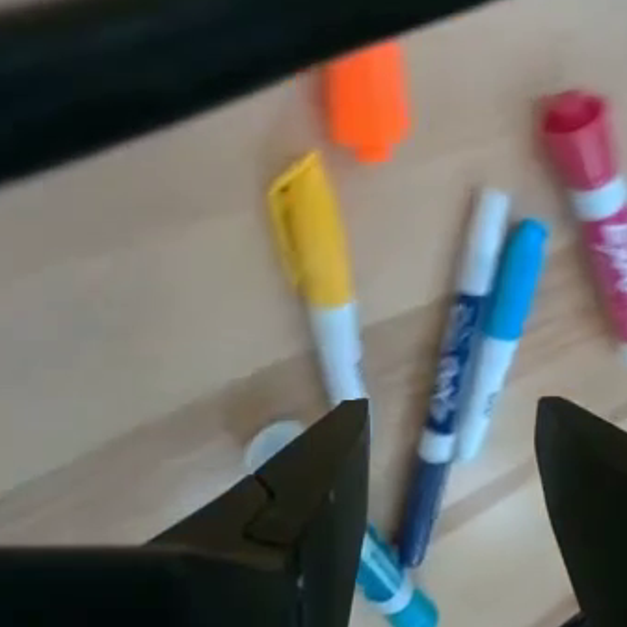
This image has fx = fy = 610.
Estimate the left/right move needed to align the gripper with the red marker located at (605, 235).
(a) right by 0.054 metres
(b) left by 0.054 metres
a
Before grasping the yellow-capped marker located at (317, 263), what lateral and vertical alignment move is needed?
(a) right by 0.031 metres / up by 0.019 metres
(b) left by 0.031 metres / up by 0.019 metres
b
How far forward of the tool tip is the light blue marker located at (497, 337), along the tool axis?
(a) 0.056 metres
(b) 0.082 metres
b
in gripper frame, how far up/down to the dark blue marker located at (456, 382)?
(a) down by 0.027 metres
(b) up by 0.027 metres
a
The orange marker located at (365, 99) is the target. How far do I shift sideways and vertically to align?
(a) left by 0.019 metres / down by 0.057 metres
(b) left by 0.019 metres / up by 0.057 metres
b
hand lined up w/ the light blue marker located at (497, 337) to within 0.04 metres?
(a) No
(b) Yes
b
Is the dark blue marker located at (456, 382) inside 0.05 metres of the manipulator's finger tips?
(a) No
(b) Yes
a
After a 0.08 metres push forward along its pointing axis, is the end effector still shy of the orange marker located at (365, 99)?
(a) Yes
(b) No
b
